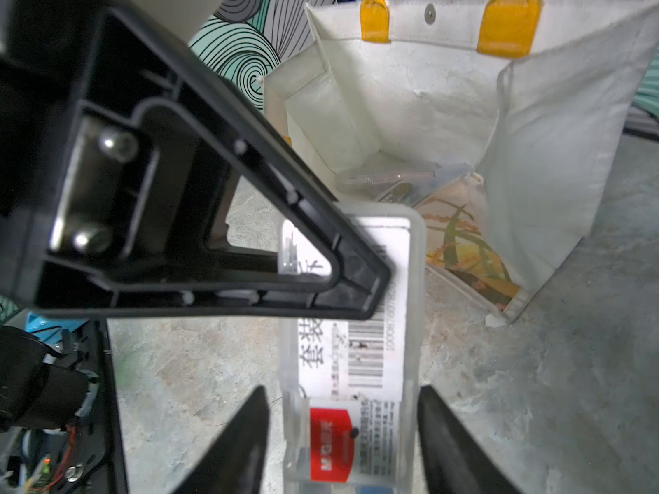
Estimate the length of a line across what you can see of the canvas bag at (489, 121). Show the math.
Physical size ≈ 28.2 cm
Opposite edges: (303, 51), (610, 167)
Size in the image = √((610 - 303)² + (167 - 51)²) = 328 px
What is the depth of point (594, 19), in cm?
15.0
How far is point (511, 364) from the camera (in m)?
0.27
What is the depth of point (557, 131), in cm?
19.0
